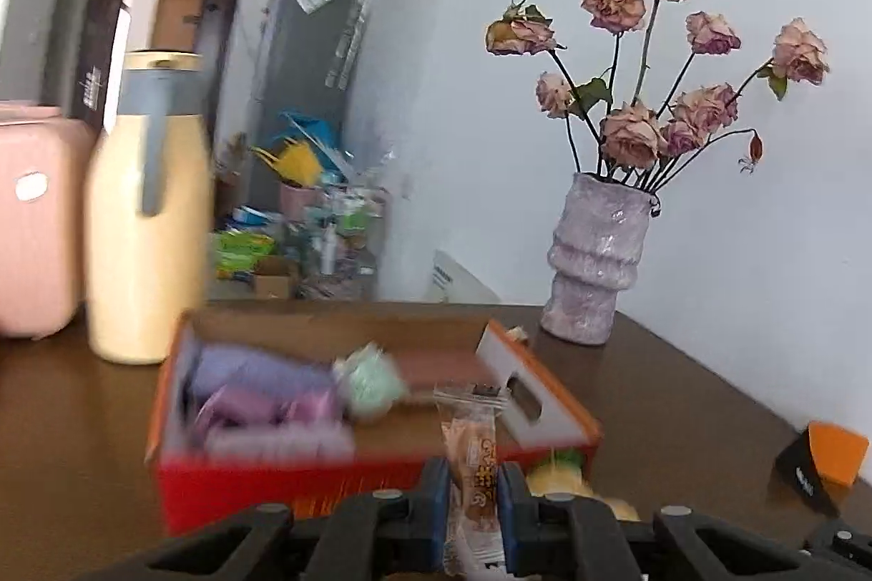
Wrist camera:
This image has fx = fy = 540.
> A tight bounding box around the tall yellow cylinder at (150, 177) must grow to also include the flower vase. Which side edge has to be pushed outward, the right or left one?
Right
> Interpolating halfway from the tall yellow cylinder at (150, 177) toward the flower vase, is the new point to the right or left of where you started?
Right
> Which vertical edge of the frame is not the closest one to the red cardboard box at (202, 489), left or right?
Right
